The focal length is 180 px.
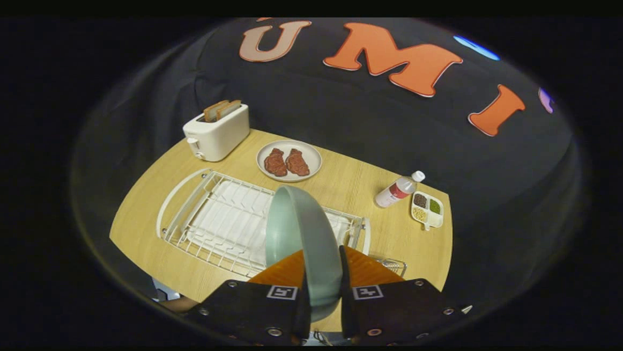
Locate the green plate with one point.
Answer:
(301, 241)

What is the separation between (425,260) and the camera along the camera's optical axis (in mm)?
414

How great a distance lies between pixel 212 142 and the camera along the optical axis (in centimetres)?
39.8

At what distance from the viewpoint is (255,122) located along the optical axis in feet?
2.02

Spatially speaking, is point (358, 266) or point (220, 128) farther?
point (220, 128)

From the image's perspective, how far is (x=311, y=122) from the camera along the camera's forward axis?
1.884 feet

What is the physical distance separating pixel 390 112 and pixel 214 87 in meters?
0.64

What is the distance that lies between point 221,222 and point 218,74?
59.6 centimetres

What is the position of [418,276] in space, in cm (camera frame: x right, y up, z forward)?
(33.1, -35.4, 37.9)

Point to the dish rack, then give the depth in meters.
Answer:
(210,225), 0.370 meters

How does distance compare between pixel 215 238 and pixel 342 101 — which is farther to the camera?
pixel 342 101

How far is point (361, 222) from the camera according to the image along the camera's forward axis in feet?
1.21

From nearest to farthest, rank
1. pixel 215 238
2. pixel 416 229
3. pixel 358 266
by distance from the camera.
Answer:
1. pixel 358 266
2. pixel 215 238
3. pixel 416 229

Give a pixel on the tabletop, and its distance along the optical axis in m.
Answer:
[349,187], 0.516 m

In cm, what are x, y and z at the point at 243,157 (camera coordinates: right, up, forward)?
(-21.0, 6.6, 51.0)

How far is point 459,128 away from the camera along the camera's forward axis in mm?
419

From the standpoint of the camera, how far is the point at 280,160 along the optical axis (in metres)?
0.51

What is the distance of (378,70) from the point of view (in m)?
0.39

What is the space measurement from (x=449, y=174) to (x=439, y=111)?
12.16 inches

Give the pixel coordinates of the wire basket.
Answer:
(395, 266)

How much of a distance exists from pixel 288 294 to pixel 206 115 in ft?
1.57
